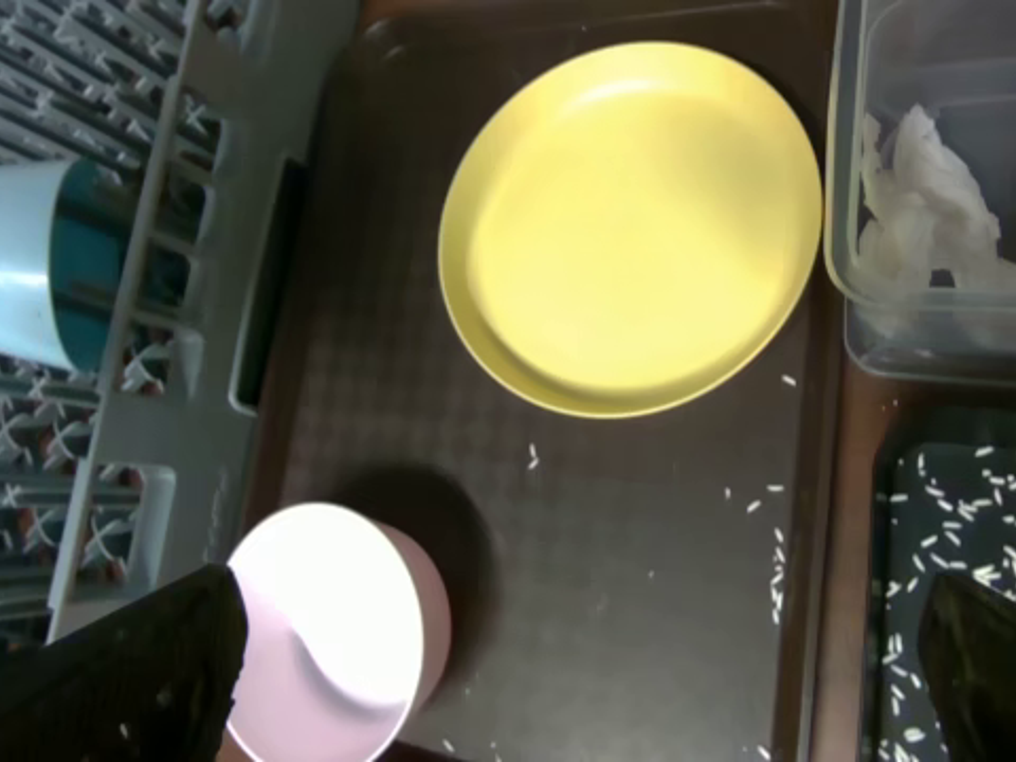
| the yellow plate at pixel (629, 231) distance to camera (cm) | 33.9 |
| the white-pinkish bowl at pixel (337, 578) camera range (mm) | 350 |
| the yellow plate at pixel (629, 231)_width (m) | 0.189 |
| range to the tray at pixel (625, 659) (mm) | 301 |
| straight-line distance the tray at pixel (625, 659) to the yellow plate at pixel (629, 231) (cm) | 19.9 |
